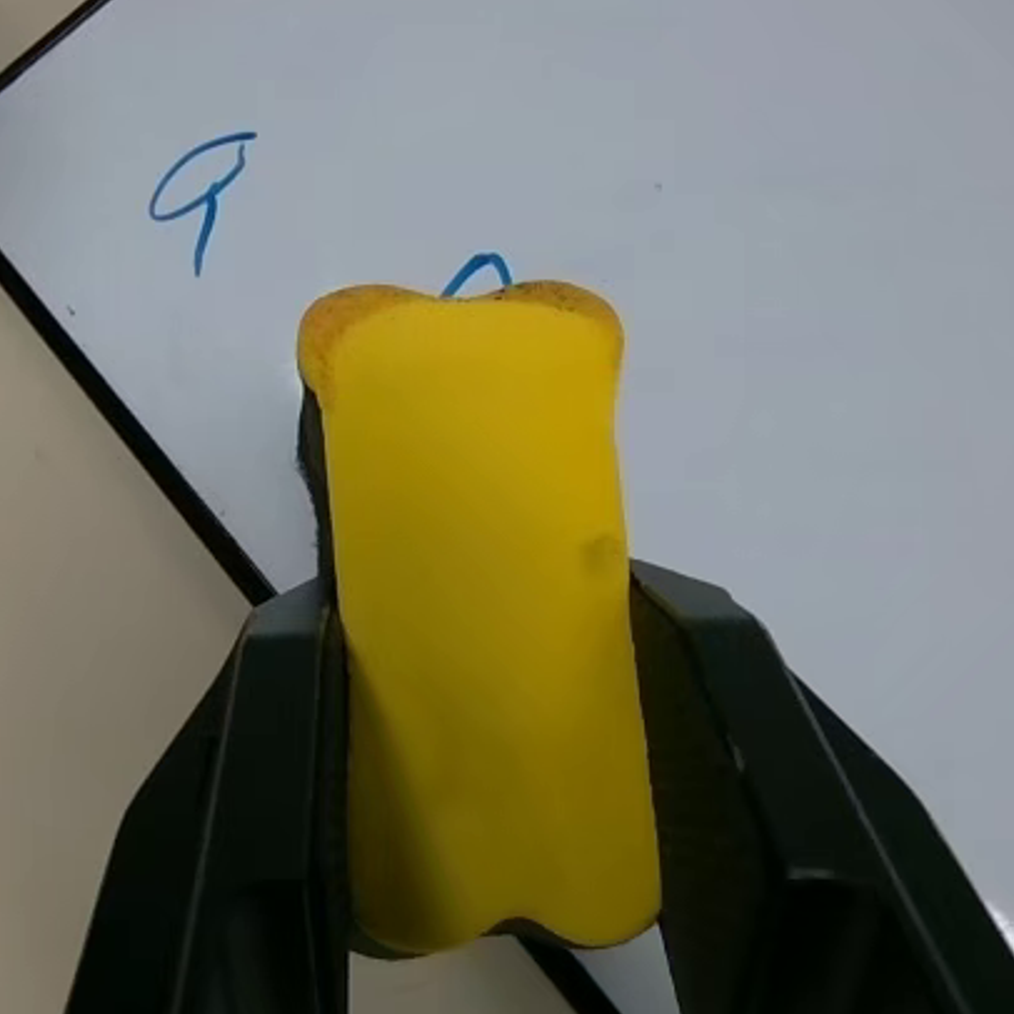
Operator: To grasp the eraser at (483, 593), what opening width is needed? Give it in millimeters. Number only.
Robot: 26
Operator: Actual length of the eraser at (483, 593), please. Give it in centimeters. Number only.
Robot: 6.0
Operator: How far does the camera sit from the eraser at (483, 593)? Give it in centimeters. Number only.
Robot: 8.8
